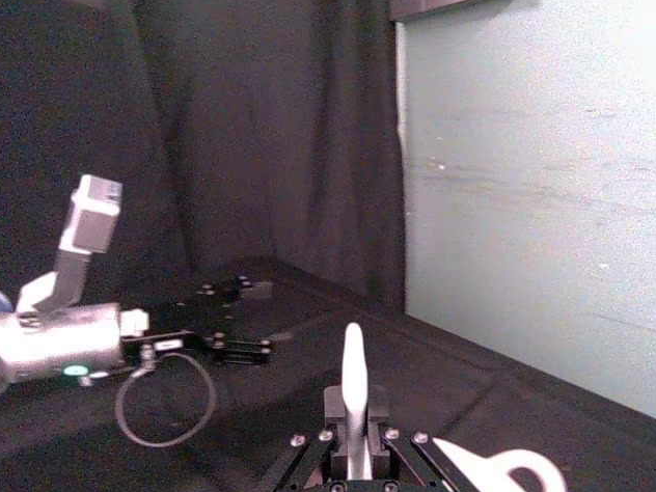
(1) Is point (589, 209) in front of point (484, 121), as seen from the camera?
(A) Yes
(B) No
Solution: (A) Yes
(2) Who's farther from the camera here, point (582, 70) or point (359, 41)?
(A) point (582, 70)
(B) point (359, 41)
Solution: (B) point (359, 41)
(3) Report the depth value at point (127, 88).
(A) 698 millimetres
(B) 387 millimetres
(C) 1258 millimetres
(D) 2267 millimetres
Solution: (A) 698 millimetres
